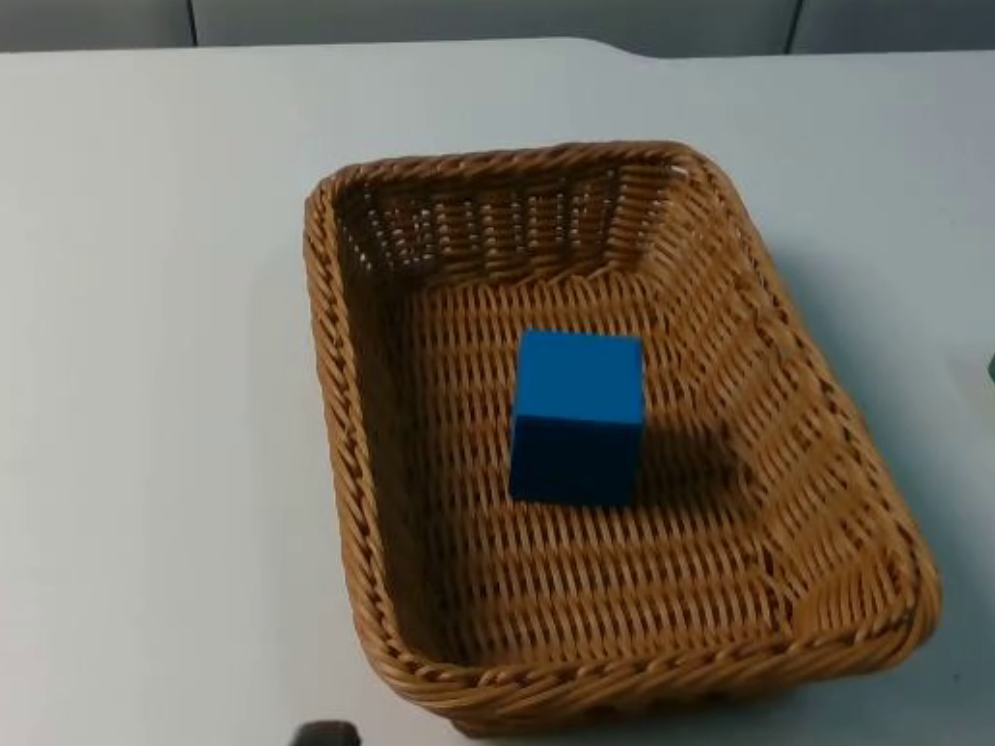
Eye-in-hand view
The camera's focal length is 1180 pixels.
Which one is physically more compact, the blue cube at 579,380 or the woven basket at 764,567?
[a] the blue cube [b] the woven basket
a
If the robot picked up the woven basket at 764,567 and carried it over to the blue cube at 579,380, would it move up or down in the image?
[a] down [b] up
b
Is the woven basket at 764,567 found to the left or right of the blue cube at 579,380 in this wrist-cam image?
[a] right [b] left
a
